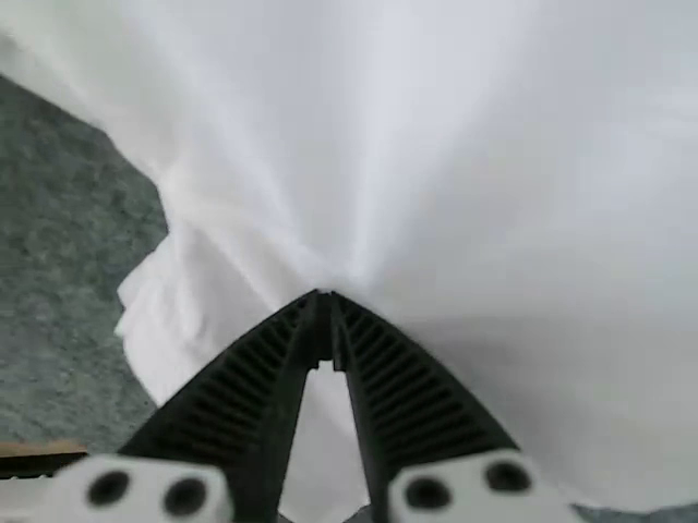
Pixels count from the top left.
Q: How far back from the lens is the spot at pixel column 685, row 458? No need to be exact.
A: The spot at pixel column 685, row 458 sits about 5 in away.
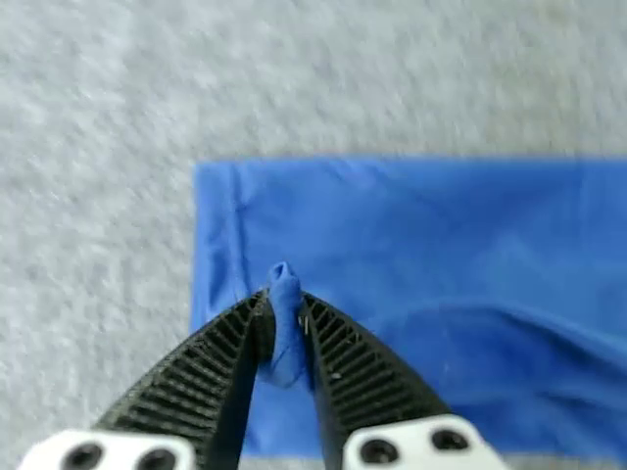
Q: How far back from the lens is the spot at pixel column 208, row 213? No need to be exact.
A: The spot at pixel column 208, row 213 sits about 8 in away.
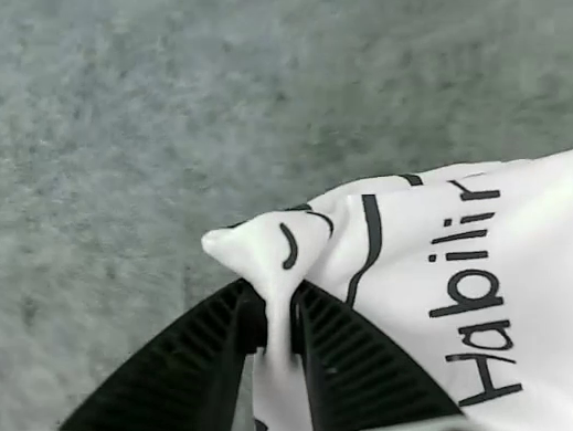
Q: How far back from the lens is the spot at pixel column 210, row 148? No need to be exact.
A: The spot at pixel column 210, row 148 sits about 7 in away.
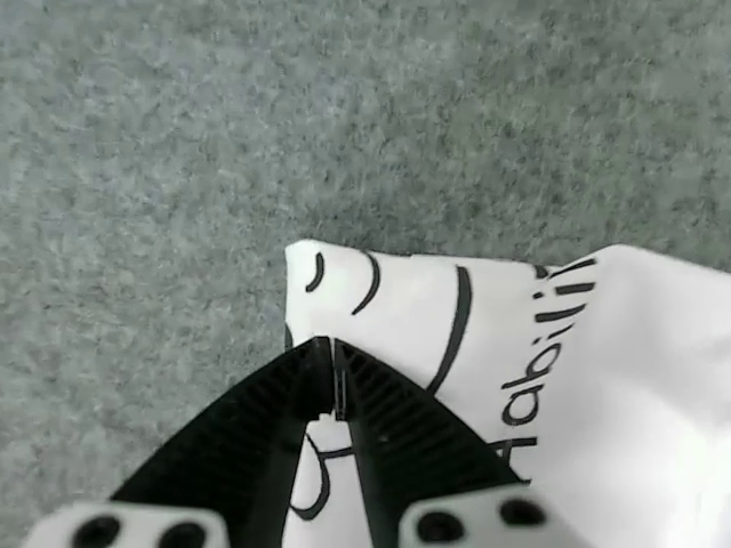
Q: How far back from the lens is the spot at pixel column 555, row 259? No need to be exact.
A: The spot at pixel column 555, row 259 sits about 6 in away.
